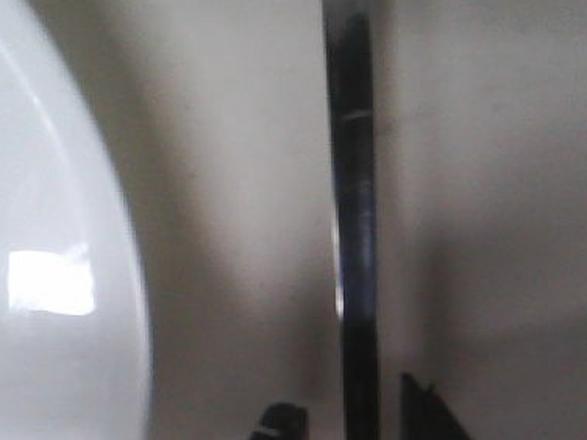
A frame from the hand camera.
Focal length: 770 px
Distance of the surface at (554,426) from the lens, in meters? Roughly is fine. 0.13
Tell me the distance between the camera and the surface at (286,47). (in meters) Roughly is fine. 0.12
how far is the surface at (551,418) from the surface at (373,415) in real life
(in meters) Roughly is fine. 0.03
